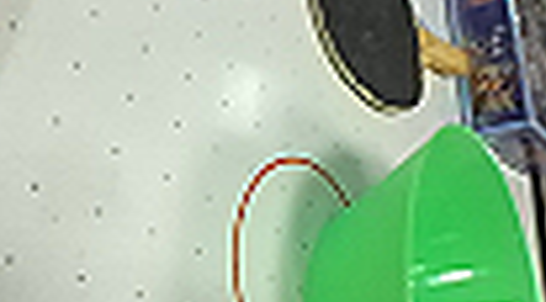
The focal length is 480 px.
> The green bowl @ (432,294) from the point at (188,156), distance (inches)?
8.7in
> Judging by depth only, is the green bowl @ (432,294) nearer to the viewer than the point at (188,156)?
No
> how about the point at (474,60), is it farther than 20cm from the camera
Yes
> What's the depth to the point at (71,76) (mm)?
179mm
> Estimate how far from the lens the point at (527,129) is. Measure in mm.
503mm
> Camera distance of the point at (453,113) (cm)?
49.7cm
